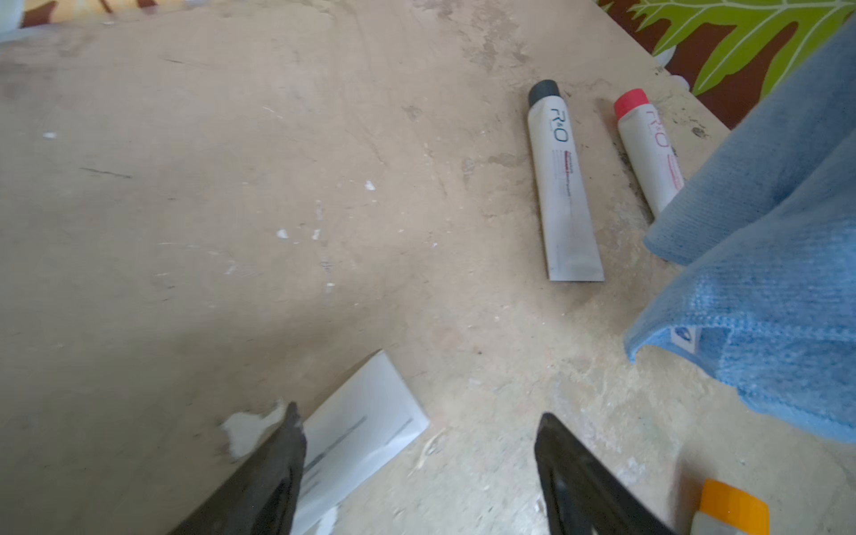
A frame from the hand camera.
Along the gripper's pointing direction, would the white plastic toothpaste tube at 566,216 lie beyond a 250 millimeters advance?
Nope
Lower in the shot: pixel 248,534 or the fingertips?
Pixel 248,534
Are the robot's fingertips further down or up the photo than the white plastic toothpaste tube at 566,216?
Down
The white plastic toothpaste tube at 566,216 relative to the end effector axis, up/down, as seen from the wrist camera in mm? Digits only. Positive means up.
11
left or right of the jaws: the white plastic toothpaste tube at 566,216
right
